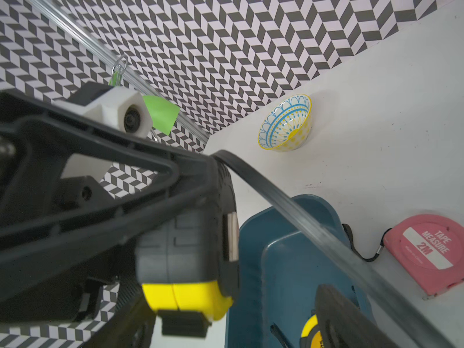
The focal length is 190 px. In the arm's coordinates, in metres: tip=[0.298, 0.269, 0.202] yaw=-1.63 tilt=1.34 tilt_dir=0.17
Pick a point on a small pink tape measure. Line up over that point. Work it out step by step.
Small pink tape measure: at (432, 245)
Where the gripper would land: (361, 341)
Error right in the image ≈ 0.091 m
Error up in the image ≈ 0.055 m
Image right, in the arm's axes = (cos(yaw), sin(yaw)) = (cos(-1.63), sin(-1.63)) = (-0.059, -0.998)
Image up, in the arm's axes = (-sin(yaw), cos(yaw)) = (0.998, -0.059)
Move = error right * image right + error up * image up = 0.091 * (-0.059, -0.998) + 0.055 * (0.998, -0.059) = (0.050, -0.094) m
Goal = tip + move = (0.298, 0.269) + (0.050, -0.094) = (0.348, 0.175) m
Distance to move = sqrt(0.050^2 + (-0.094)^2) = 0.106 m
Already lined up (within 0.02 m)? 0.106 >= 0.02, so no
